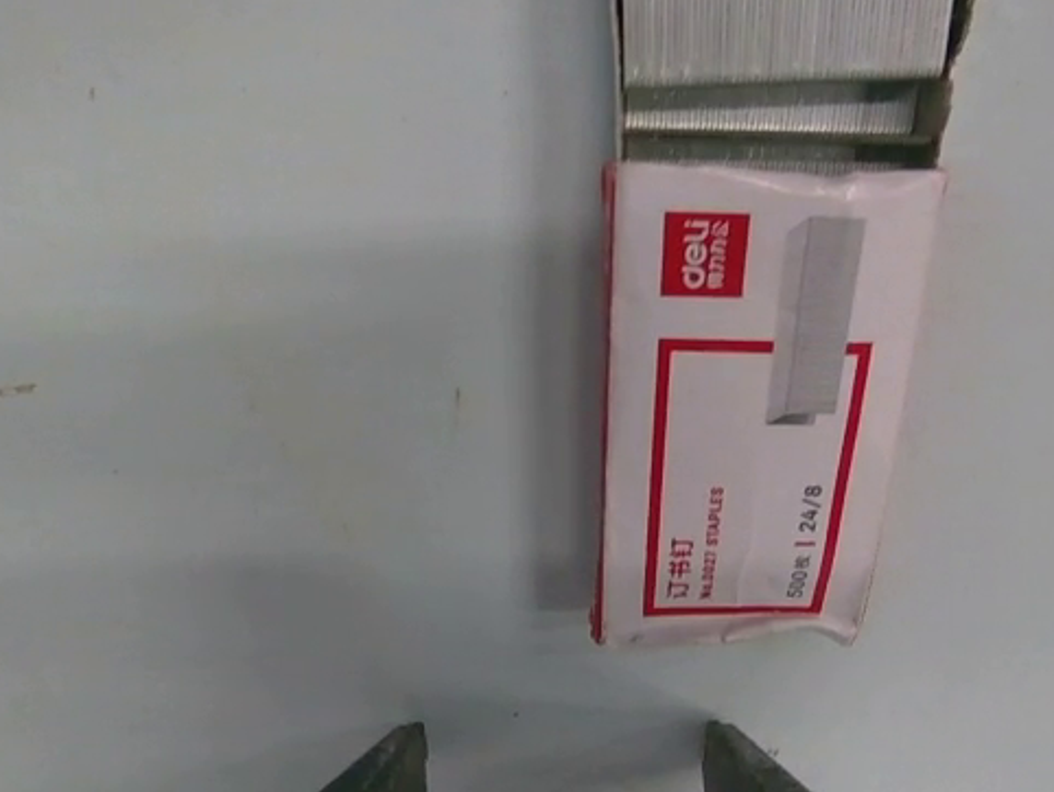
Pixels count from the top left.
Could you tell me whether the staple box would fit into a gap 2 centimeters wide? Write 1 for yes and 0 for no. 0
I need the actual distance from the table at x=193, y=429 to the staples at x=783, y=36, not the on-screen one. 9 centimeters
What distance is the staples from the camera at? 9 centimeters
